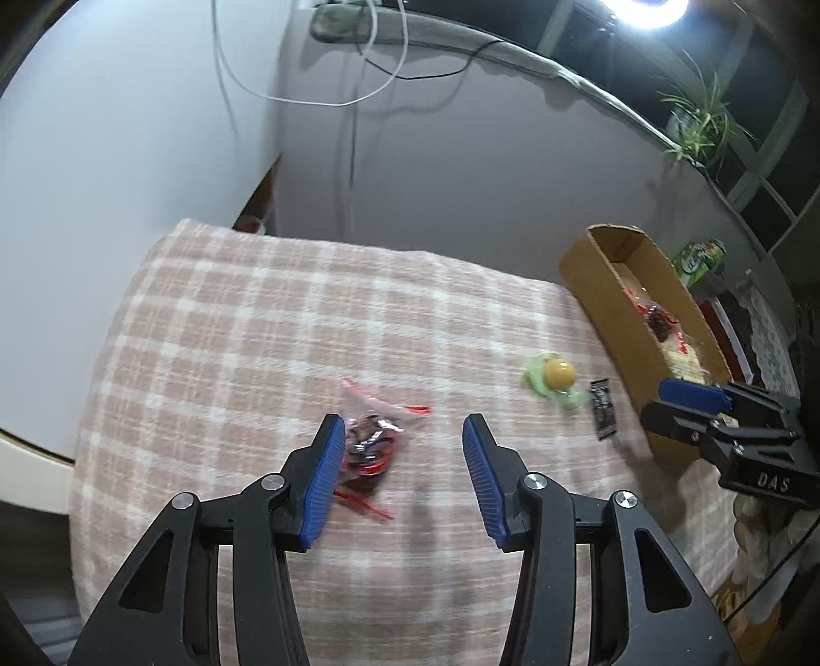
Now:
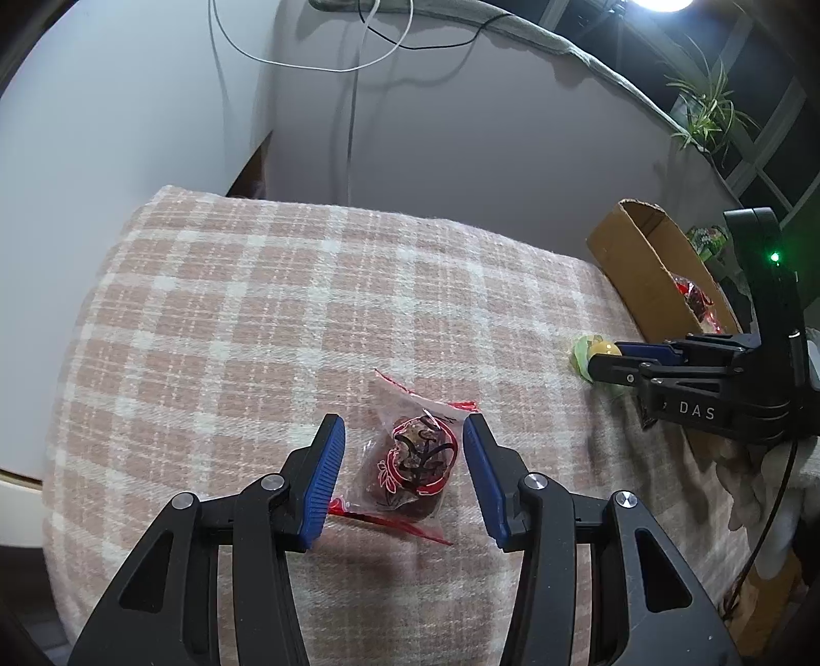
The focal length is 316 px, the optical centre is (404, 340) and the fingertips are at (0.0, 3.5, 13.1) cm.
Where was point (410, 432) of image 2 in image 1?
[361, 425]
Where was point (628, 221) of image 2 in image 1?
[593, 247]
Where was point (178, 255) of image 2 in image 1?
[196, 282]
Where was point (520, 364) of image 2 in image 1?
[473, 378]
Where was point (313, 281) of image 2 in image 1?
[305, 307]
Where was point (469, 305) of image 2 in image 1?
[431, 328]
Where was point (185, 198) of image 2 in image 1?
[201, 232]
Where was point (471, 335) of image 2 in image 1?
[430, 353]
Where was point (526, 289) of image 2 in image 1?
[487, 313]
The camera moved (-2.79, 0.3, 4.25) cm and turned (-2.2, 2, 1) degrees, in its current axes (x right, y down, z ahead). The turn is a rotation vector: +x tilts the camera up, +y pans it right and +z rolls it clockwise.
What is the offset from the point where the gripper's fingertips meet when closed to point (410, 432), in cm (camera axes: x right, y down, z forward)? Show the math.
Same point in image 1: (361, 425)
Lens distortion: small
With the camera's turn undone = (361, 425) rotated by (2.2, -2, -1) degrees = (352, 413)
Disparity in x = 352 − 410 = -58 px
Pixels from centre = 352 − 404 = -52 px
Depth = (focal length × move right − pixels from centre × move ahead) / disparity = (316 × (-2.79) − (-52) × 4.25) / (-58) = (-881.64 − (-221)) / (-58) = -660.64 / (-58) = 11.4 cm
Right of the camera = (x − centre x) × depth / focal length = (410 − 404) × 11.4 / 316 = 0.2 cm
Down from the camera = (y − centre y) × depth / focal length = (432 − 340) × 11.4 / 316 = 3.3 cm
Offset = (right, down, depth) − fingertips = (0.2, 3.3, 11.4) − (0.0, 3.5, 13.1) = (0.2, -0.2, -1.7) cm
Between the fingers? yes
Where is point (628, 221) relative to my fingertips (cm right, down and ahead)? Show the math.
Same point in image 1: (593, 247)
Lens distortion: too large to triangulate
Depth by eye ≈ 21.2 cm
Right of the camera ≈ 19.7 cm
Down from the camera ≈ -10.5 cm
Offset = (right, down, depth) − fingertips = (19.7, -10.5, 21.2) − (0.0, 3.5, 13.1) = (19.7, -14.0, 8.1) cm
Between the fingers? no
